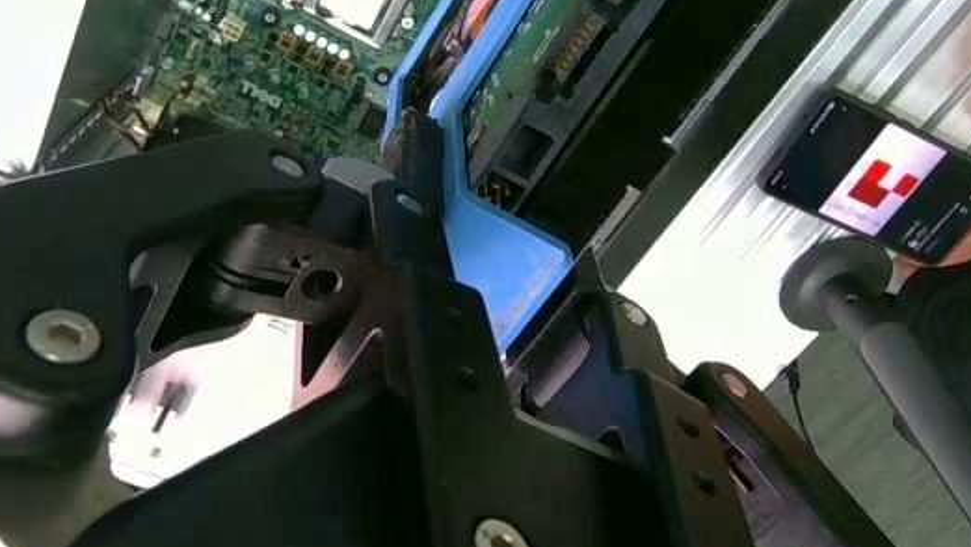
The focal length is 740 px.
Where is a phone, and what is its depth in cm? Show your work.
Location: (854, 168)
Opposite edges: (857, 234), (912, 128)
Apparent span = sqrt((912 - 857)^2 + (234 - 128)^2) = 119 px
Real span ≈ 7.9 cm
Depth = focal length * real span / apparent span = 740 * 7.9 / 119 = 49.1 cm
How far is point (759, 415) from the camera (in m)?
0.118
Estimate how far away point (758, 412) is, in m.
0.120
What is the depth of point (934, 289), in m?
0.600
